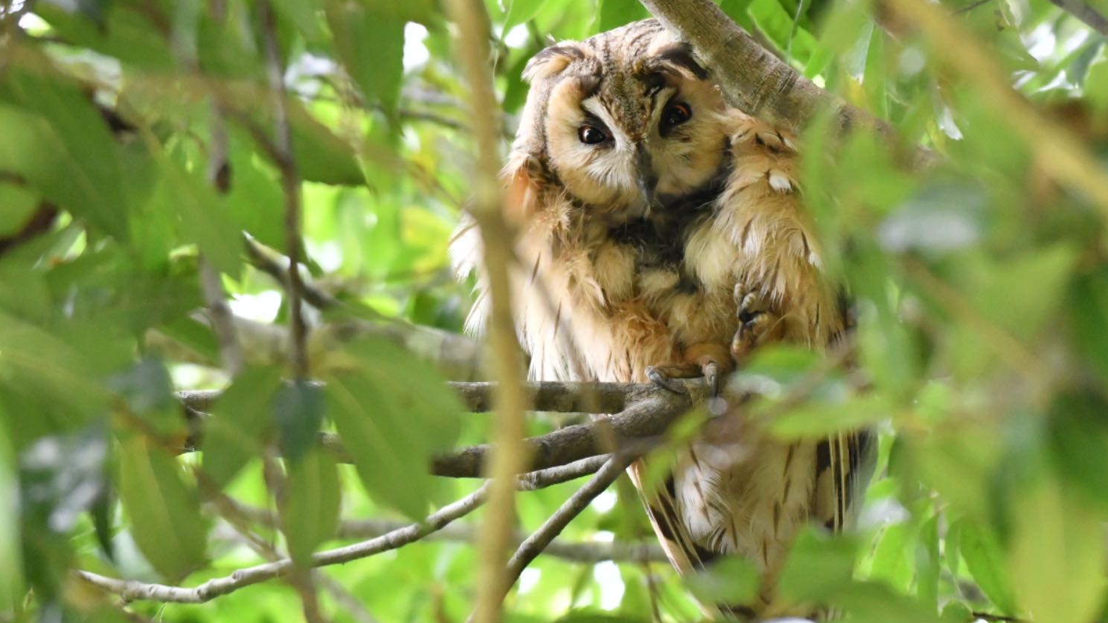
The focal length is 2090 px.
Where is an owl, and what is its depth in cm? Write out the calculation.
Location: (672, 277)
Edge pixels: (580, 43), (782, 608)
Span in pixels = √((782 − 580)² + (608 − 43)²) = 600 px
True span ≈ 32.0 cm
Depth = focal length × true span / span in pixels = 2090 × 32.0 / 600 = 111.5 cm
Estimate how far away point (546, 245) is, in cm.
111.4
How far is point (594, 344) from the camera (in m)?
1.105
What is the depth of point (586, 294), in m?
1.098
